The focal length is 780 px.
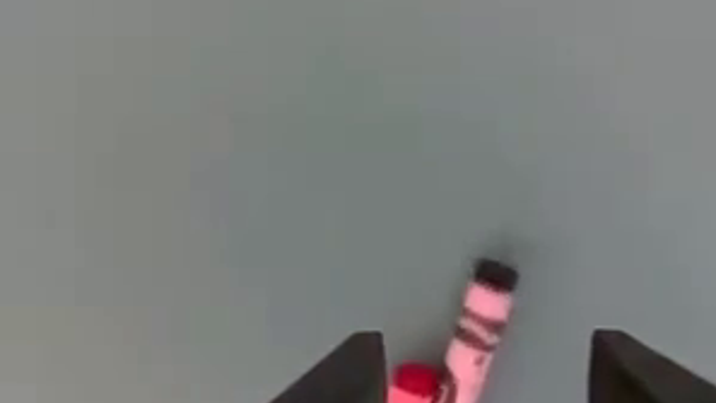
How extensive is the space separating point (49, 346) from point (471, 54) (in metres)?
0.094

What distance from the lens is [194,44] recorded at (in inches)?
5.37

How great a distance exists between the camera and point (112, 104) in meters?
0.139

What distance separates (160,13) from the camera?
5.32 inches

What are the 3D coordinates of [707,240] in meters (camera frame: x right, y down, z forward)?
(0.067, 0.007, 0.145)

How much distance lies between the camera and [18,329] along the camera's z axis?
148 millimetres

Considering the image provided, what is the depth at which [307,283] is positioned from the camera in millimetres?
146

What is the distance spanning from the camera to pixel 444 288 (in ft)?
0.481

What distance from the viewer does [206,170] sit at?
142 millimetres

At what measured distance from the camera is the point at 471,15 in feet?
0.443

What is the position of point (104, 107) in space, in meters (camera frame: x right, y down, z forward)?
(-0.043, -0.016, 0.139)

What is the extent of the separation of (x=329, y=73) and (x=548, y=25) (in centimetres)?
3.9

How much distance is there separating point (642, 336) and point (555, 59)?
0.057 m

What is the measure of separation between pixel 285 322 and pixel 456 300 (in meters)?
0.033

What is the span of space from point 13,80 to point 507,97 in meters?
0.085

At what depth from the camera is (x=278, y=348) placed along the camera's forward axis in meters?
0.150

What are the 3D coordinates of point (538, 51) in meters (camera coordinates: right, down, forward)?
(0.032, -0.026, 0.137)

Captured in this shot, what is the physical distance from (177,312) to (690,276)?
98 mm
